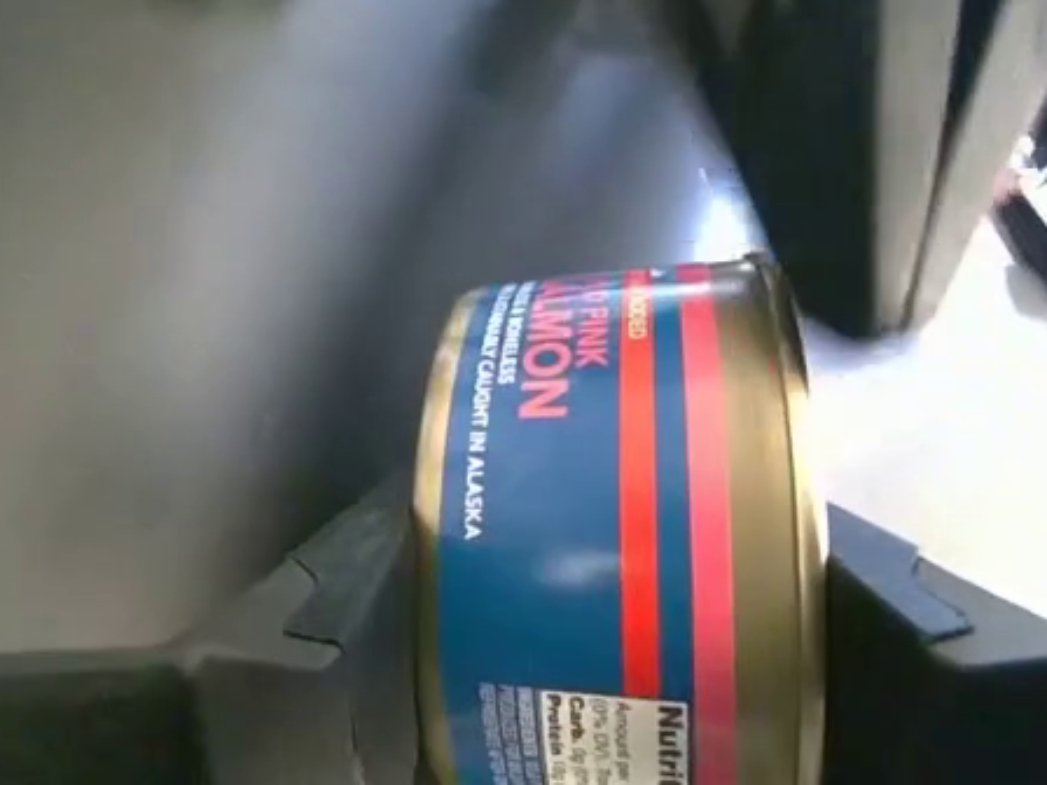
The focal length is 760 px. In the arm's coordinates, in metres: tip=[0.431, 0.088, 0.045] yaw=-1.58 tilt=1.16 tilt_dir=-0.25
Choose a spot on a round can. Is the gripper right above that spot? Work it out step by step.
Round can: at (618, 517)
Going straight down, the gripper lands at: (595, 496)
Gap right in the picture ~ -0.012 m (measured in the arm's xy plane; from this camera angle, the point appears right of the landing spot)
Gap up in the picture ~ -0.018 m
Picture right, in the arm's axes = (cos(yaw), sin(yaw)) = (cos(-1.58), sin(-1.58)) = (-0.009, -1.000)
Picture up, in the arm's axes = (-sin(yaw), cos(yaw)) = (1.000, -0.009)
Move = gap right * picture right + gap up * picture up = -0.012 * (-0.009, -1.000) + (-0.018) * (1.000, -0.009) = (-0.018, 0.012) m
New position = tip + move = (0.431, 0.088) + (-0.018, 0.012) = (0.413, 0.100) m
Length of the move = sqrt((-0.018)**2 + 0.012**2) = 0.022 m
Lined up (within 0.02 m)? 0.022 >= 0.02, so no
